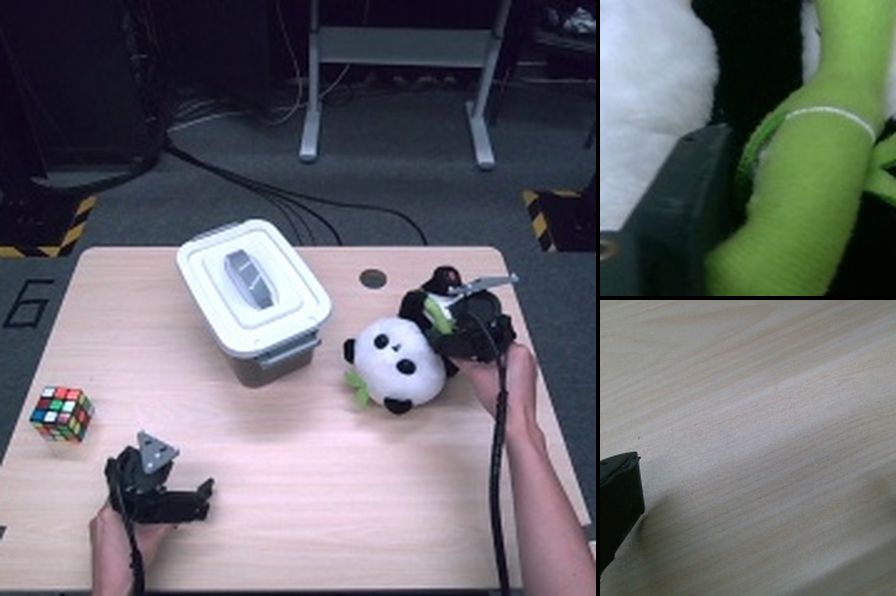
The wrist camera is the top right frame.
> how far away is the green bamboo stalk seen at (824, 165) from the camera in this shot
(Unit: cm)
Somewhere near 8.2 centimeters.
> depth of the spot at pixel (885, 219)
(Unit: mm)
The depth is 104 millimeters.
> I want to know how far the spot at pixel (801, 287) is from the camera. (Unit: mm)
Maybe 76 millimeters.
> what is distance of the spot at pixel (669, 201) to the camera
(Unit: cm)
That's 7.5 centimeters.
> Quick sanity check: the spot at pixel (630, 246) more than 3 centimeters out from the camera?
Yes
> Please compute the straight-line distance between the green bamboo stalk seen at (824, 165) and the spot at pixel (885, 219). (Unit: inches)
Straight line: 1.2 inches.
